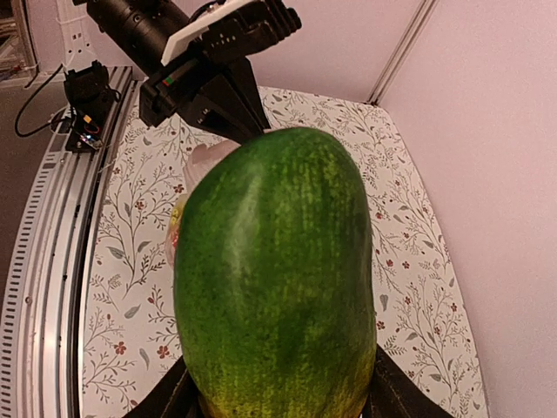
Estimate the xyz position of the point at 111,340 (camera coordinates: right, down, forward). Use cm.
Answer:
(-23.7, 18.9, 34.3)

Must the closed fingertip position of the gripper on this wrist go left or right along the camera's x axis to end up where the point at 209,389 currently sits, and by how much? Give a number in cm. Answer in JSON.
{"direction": "left", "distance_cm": 1.8}

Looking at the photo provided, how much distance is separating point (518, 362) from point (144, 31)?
72.1cm

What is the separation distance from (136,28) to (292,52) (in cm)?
63.4

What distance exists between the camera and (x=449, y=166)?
0.607 m

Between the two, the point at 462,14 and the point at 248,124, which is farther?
the point at 462,14

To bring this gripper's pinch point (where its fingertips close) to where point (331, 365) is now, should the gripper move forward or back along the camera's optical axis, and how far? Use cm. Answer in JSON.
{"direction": "back", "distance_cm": 3.7}

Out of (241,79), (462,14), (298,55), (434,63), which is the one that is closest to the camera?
(241,79)

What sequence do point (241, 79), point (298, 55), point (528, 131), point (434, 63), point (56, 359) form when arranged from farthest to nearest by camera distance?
point (298, 55) > point (434, 63) > point (528, 131) > point (56, 359) > point (241, 79)

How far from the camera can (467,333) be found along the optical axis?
0.486 m

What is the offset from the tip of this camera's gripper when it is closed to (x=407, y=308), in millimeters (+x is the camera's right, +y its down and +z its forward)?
(234, 135, 396)

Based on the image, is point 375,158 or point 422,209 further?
point 375,158

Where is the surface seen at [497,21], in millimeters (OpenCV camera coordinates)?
(461, -392, 423)

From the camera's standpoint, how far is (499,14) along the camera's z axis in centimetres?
41.1

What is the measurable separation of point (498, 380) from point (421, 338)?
0.216m

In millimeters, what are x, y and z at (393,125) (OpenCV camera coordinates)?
(333, -237, 803)

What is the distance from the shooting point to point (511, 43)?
404mm

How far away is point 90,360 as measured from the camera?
1.037 feet

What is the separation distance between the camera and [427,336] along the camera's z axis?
46.6 centimetres

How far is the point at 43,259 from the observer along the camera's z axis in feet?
1.199

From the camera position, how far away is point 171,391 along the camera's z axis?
6.3 cm

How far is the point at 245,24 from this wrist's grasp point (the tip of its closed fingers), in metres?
0.143

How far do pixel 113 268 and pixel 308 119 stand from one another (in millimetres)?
544

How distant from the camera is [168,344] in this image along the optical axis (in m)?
0.365

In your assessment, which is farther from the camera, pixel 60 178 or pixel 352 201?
pixel 60 178

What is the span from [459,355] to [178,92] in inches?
24.43

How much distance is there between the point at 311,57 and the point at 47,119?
0.689m
